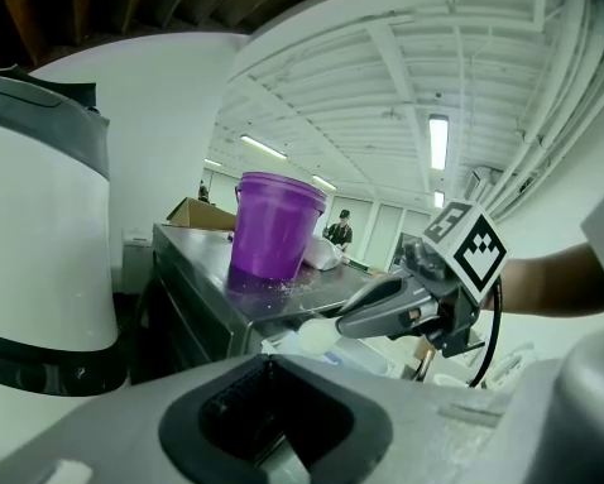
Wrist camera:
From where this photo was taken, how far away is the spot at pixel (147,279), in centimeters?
82.5 cm
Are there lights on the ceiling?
Yes, several are lit.
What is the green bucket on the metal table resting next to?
The bucket is purple, not green, and a whitish bag-like item is next to it.
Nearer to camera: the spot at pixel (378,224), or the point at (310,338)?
the point at (310,338)
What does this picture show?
A wide-angle view of a white room shows a purple bucket on a shiny metal table, a gripper device with black-and-white markers beside someone's arm, and a person in the background.
